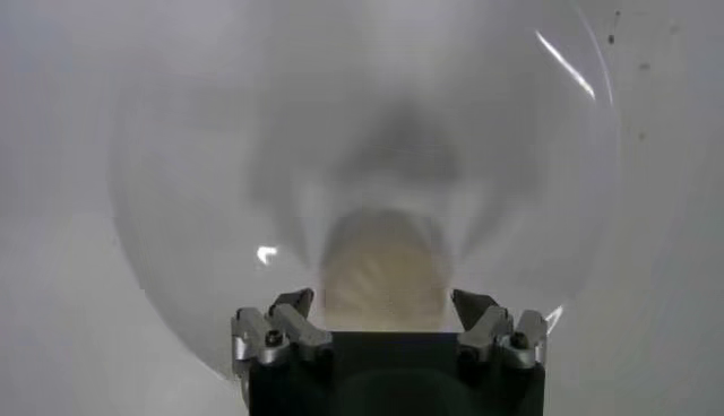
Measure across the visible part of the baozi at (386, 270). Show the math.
Real size ≈ 8.8 cm
Endpoints: (320, 270), (449, 270)
Apparent size = 449 - 320 = 129 px
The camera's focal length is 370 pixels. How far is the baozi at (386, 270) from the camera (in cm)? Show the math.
Depth = focal length * real size / apparent size = 370 * 8.8 / 129 = 25.2 cm
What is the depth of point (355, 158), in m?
0.244
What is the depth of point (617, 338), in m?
0.276
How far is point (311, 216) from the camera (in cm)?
24.5
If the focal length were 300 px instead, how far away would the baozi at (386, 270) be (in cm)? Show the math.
Depth = focal length * real size / apparent size = 300 * 8.8 / 129 = 20.5 cm
